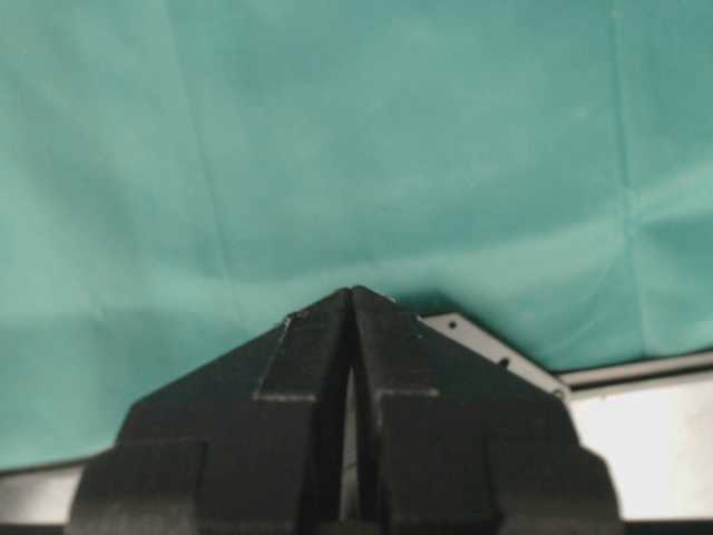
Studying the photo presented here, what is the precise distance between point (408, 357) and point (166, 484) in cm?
4.2

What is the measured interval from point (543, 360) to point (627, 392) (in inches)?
2.16

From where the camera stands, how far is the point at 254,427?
0.276 feet

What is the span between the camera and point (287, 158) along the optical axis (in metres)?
0.415

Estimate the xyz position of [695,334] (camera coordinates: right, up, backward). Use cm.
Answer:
(19.5, -3.2, -41.2)

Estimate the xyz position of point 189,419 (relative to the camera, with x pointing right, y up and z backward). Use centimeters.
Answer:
(-1.9, -1.7, -8.5)

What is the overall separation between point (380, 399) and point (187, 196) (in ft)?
1.137

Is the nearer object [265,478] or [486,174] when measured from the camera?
[265,478]

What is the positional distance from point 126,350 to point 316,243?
0.458 ft

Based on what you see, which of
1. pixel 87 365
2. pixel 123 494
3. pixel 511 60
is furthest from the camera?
pixel 87 365

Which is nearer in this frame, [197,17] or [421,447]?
[421,447]

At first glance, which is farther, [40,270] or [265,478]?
[40,270]

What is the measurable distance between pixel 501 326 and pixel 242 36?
0.219 metres

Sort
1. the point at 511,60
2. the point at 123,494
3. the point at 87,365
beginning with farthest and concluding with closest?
the point at 87,365, the point at 511,60, the point at 123,494

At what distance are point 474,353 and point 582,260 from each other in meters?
0.333

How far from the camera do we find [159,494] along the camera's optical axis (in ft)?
0.257

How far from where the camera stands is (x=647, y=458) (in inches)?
17.31

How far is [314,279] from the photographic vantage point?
434mm

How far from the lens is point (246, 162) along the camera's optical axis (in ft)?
1.367

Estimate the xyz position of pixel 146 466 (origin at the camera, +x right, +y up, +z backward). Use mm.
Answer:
(-23, -21, -79)

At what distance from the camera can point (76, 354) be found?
456mm

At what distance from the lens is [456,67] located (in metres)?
0.396

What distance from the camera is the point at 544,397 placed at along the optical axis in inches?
3.59
